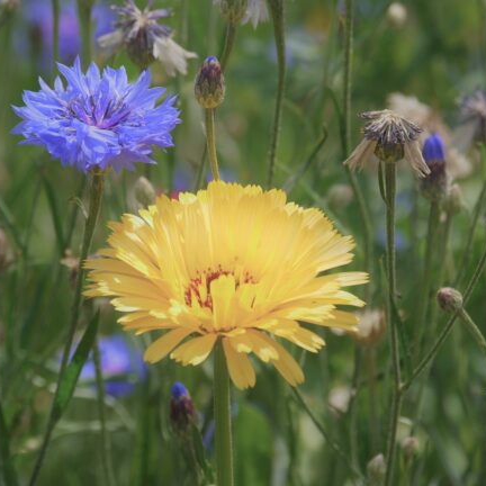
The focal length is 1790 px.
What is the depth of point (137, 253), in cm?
41.5
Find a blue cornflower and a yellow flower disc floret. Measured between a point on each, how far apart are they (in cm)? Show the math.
Blue cornflower: at (98, 118), depth ≈ 43.4 cm
Yellow flower disc floret: at (227, 278), depth ≈ 40.6 cm
Offset across the image ≈ 5.0 cm
Depth offset = 43.4 − 40.6 = 2.8 cm
Total distance = √(offset across the image² + depth offset²) = √(5.0² + 2.8²) = 5.7 cm
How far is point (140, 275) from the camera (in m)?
0.420
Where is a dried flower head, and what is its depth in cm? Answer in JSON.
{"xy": [388, 142], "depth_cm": 42.1}
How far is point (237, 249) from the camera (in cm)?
42.5
